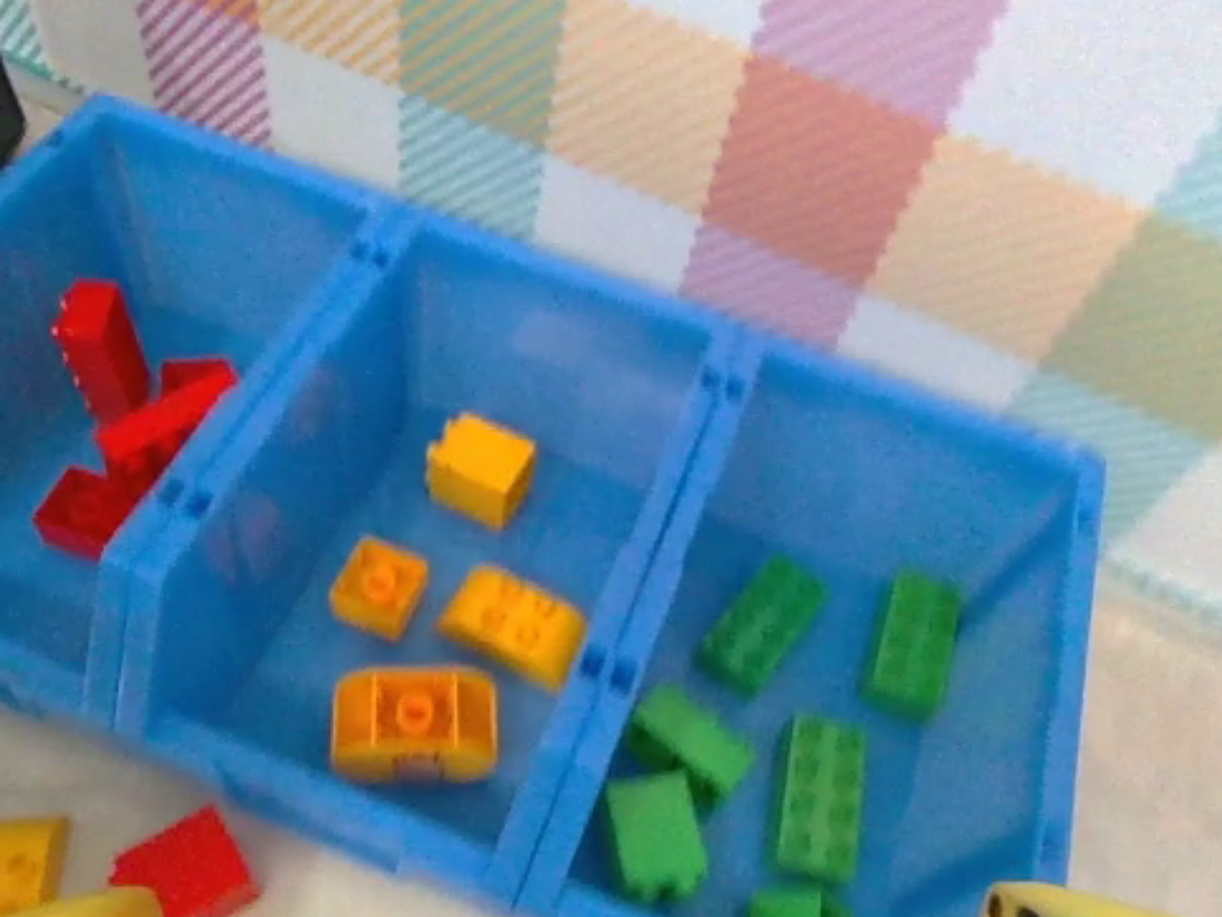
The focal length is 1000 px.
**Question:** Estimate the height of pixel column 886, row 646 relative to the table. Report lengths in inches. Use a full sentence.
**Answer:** Relative to the table, the height of pixel column 886, row 646 is 0.9 in.

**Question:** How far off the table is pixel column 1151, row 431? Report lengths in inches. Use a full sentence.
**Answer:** Measured up from the table, pixel column 1151, row 431 is at 2.7 in.

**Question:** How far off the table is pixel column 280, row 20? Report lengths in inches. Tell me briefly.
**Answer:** Pixel column 280, row 20 is 3.3 in above the table.

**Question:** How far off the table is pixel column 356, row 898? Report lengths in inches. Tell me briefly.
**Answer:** Pixel column 356, row 898 is 0.0 in above the table.

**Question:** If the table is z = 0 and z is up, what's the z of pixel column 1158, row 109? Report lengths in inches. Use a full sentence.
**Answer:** Relative to the table, the height of pixel column 1158, row 109 is 7.8 in.

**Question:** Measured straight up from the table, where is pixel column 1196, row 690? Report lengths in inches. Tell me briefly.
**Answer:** Pixel column 1196, row 690 is 0.0 in above the table.

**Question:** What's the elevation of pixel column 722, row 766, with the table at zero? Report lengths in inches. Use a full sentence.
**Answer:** Measured up from the table, pixel column 722, row 766 is at 1.4 in.

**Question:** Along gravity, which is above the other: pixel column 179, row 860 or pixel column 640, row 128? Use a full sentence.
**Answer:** Of pixel column 179, row 860 and pixel column 640, row 128, pixel column 640, row 128 is higher.

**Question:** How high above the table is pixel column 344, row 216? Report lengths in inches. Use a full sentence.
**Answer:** Relative to the table, the height of pixel column 344, row 216 is 4.0 in.

